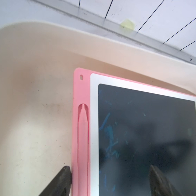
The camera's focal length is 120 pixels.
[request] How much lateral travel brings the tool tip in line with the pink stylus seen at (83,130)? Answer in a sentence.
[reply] I need to move sideways to line up with the pink stylus seen at (83,130), and the move is 2.1 centimeters to the left.
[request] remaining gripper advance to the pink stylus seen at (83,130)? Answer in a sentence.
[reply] The along-axis distance from the fingertips to the pink stylus seen at (83,130) works out to 2.3 centimeters.
